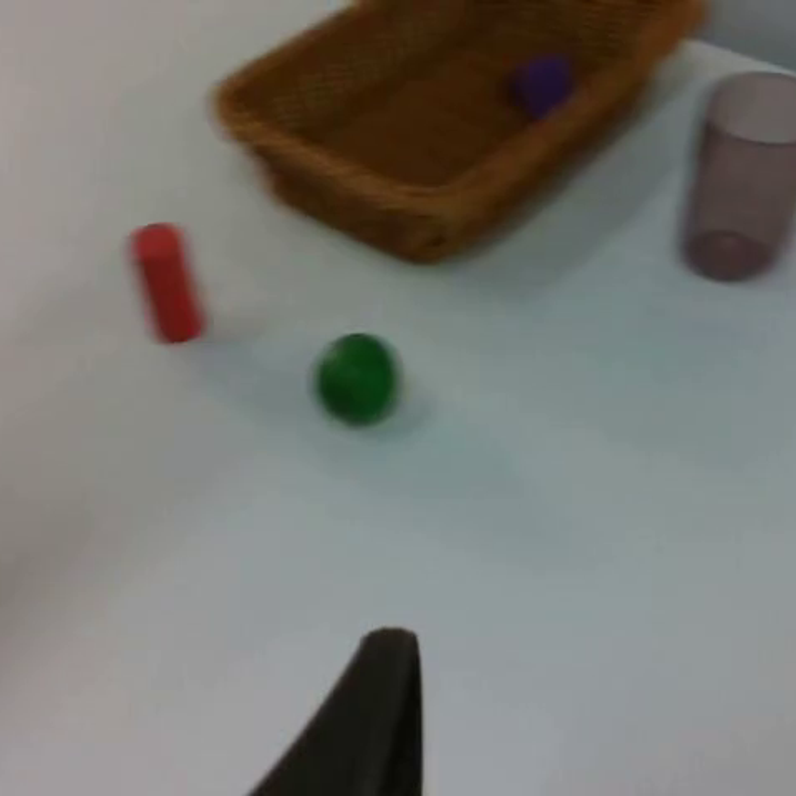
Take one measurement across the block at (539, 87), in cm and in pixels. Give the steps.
Actual size ~ 4.3 cm
Edge pixels: (512, 101), (570, 72)
Size in the image = sqrt((570 - 512)**2 + (101 - 72)**2) = 65 px
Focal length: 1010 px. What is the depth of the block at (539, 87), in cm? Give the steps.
Depth = focal length * actual size / size in the image = 1010 * 4.3 / 65 = 66.8 cm
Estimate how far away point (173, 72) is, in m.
0.74
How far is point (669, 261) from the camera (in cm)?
59.9
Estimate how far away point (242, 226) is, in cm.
62.6
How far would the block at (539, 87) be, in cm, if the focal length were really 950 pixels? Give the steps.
Depth = focal length * actual size / size in the image = 950 * 4.3 / 65 = 62.8 cm
